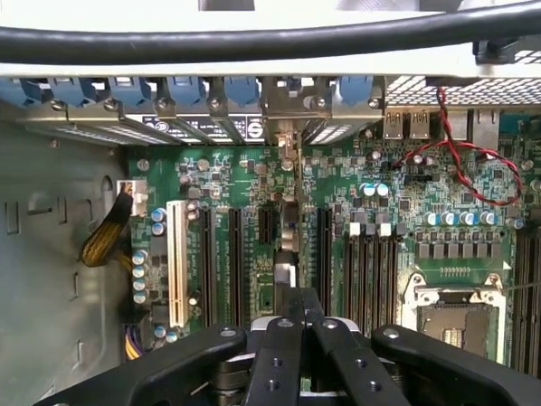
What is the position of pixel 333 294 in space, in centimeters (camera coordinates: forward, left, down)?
(25.6, -4.5, 6.6)

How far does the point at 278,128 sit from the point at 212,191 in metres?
0.099

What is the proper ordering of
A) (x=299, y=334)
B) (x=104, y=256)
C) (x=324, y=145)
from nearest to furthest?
(x=299, y=334), (x=104, y=256), (x=324, y=145)

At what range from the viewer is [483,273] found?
0.839 feet

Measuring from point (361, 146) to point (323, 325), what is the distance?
16.4 centimetres

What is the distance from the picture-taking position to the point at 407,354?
98mm

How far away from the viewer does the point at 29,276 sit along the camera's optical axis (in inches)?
6.27

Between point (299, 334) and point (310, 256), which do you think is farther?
point (310, 256)

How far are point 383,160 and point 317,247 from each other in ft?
0.252

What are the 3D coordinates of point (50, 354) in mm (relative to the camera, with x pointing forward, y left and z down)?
(174, 109, 75)

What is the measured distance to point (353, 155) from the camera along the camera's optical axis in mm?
251

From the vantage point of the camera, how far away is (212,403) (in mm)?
100

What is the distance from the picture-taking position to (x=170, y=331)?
0.833ft

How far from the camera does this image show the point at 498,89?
17.5cm

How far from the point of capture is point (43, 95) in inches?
5.32

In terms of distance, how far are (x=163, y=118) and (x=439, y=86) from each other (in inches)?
4.09

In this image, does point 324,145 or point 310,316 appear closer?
point 310,316

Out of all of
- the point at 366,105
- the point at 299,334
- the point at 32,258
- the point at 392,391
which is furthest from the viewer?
the point at 32,258

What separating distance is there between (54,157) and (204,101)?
0.092 metres

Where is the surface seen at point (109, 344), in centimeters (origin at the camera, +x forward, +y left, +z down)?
(23.8, 10.8, 9.5)

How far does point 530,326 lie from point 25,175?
1.092ft

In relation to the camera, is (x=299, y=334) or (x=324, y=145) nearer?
(x=299, y=334)

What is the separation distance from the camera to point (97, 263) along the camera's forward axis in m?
0.194
